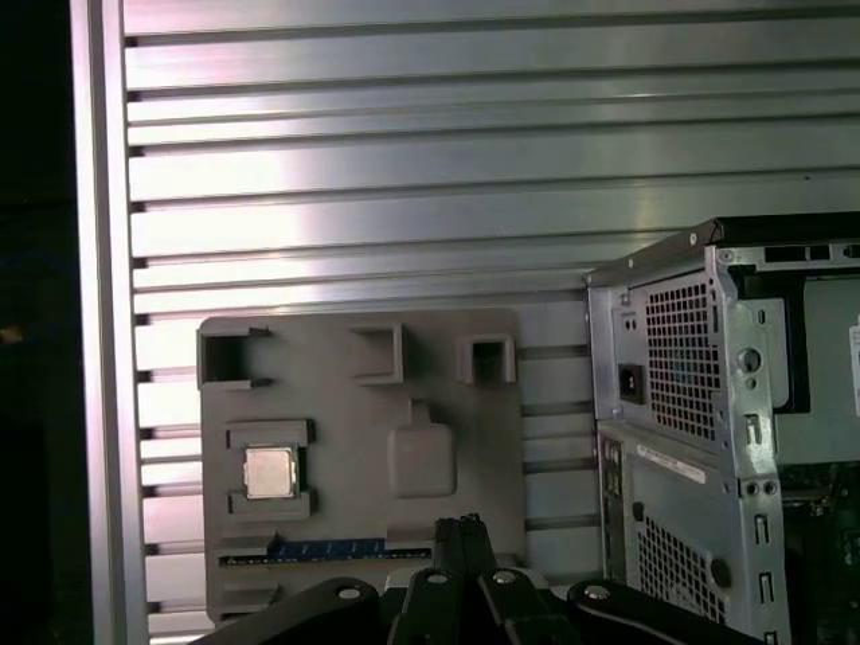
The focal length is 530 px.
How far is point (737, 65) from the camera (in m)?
0.388
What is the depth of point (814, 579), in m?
0.357
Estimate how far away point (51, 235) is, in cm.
122.4
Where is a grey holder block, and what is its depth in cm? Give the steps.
Position in the image: (422, 450)
Edges: (389, 449), (454, 449)
Apparent size = 454 − 389 = 65 px
Physical size ≈ 2.8 cm
Distance from the camera = focal length × physical size ÷ apparent size = 530 × 2.8 ÷ 65 = 22.8 cm
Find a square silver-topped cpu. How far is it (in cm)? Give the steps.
Position in the image: (270, 466)
Edges: (245, 472), (296, 472)
Apparent size = 296 − 245 = 51 px
Physical size ≈ 3.4 cm
Distance from the camera = focal length × physical size ÷ apparent size = 530 × 3.4 ÷ 51 = 35.3 cm
